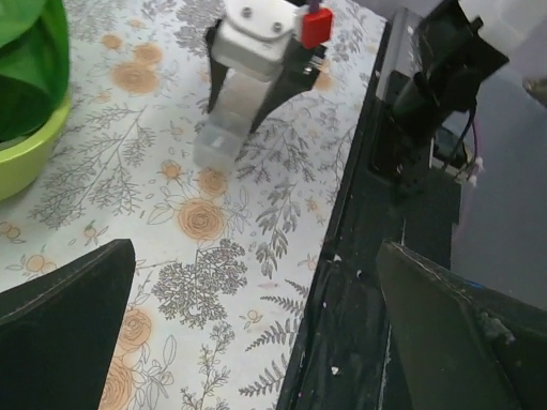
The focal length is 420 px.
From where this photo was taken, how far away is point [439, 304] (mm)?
102mm
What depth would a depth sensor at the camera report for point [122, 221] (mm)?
329mm
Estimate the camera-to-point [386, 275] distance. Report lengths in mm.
142mm
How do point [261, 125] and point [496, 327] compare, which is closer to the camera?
point [496, 327]
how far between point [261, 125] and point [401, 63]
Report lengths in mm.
282mm
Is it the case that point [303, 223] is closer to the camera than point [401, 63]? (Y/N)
Y
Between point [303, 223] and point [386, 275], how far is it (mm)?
247mm
